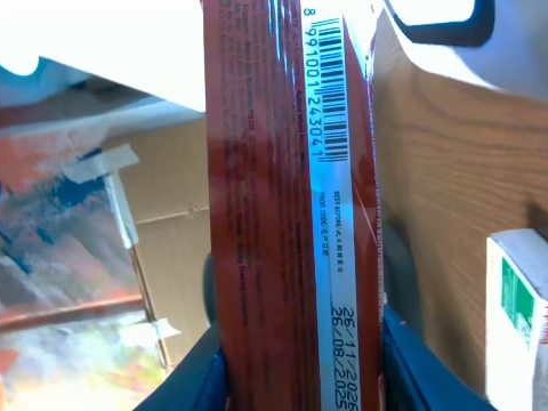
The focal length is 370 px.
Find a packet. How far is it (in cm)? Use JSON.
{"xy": [293, 184], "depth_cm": 7.4}
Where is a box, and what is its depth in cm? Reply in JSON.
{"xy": [545, 300], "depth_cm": 14.4}
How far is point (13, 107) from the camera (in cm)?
89.6
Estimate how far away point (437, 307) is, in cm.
43.1
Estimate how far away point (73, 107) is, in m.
0.885
